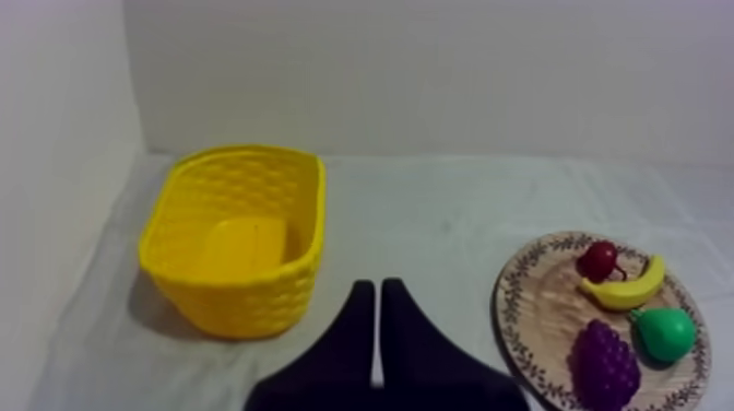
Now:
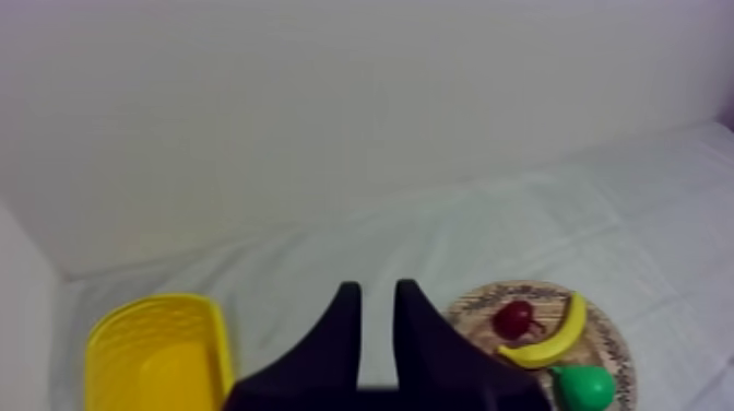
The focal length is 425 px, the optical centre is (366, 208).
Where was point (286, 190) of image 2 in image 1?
[399, 112]
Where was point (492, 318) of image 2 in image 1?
[575, 259]
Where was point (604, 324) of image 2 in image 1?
[680, 290]
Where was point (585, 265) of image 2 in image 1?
[663, 243]
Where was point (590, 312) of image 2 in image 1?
[667, 277]
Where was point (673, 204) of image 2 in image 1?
out of view
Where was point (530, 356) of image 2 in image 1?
[614, 292]
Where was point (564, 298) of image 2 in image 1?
[642, 260]
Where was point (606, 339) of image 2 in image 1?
[682, 303]
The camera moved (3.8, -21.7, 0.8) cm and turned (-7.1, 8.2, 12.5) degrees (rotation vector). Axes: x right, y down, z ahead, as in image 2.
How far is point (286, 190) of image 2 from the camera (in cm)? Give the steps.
Match in image 1: (399, 112)
Lens distortion: small
Corrected for the turn = (399, 112) rotated by (7.1, -8.2, -12.5) degrees = (310, 56)
Disparity in y = 56 - 190 = -134 px
Pixels from centre = 56 - 208 = -152 px
Depth = (focal length * move down - pixels from centre * move ahead) / disparity = (425 * (-21.7) - (-152) * 0.8) / (-134) = (-9222.5 - (-121.6)) / (-134) = -9100.9 / (-134) = 67.9 cm
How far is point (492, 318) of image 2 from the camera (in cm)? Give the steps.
Match in image 1: (575, 259)
Lens distortion: too large to triangulate
Depth by eye ~ 58.5 cm
